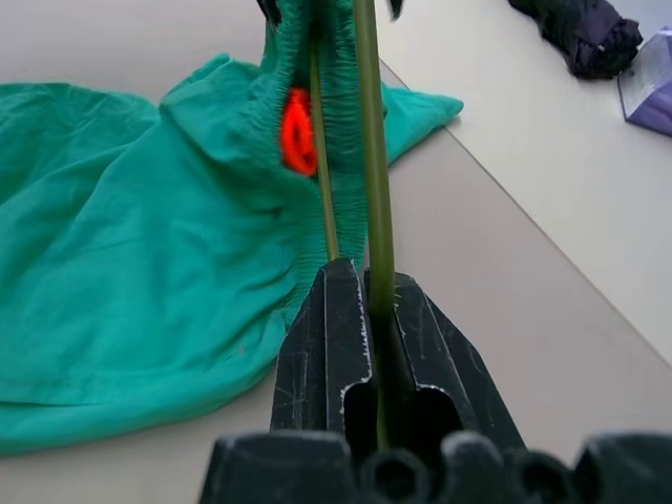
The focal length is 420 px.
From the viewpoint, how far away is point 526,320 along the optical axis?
284 millimetres

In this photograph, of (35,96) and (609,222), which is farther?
(609,222)

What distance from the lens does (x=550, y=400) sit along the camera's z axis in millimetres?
256

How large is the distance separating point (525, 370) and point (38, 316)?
28.2cm

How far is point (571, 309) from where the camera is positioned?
29.6cm

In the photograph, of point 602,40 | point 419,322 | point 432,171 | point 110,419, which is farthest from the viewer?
point 602,40

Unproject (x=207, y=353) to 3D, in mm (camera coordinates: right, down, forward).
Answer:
(-65, 56, 216)

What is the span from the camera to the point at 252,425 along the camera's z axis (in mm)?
214

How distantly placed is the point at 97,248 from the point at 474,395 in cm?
23.9

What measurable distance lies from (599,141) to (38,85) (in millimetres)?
490

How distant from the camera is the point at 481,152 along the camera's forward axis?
372mm

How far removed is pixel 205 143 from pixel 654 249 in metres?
0.365

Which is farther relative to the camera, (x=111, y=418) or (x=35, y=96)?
(x=35, y=96)

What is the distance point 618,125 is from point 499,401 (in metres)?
0.490

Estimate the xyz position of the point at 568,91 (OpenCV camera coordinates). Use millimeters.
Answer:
(259, -169, 454)

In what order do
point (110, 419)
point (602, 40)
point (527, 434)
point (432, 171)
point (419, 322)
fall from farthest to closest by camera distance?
point (602, 40)
point (432, 171)
point (527, 434)
point (110, 419)
point (419, 322)

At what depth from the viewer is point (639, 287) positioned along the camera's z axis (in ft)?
1.047

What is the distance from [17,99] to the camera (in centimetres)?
27.7

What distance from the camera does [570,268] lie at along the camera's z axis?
31.7 centimetres

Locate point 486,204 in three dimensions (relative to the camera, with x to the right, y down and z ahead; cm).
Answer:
(12.5, -3.4, 33.8)

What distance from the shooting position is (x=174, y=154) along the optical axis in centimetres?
27.0

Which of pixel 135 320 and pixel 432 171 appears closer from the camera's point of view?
pixel 135 320

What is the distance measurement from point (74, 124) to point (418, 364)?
0.312m
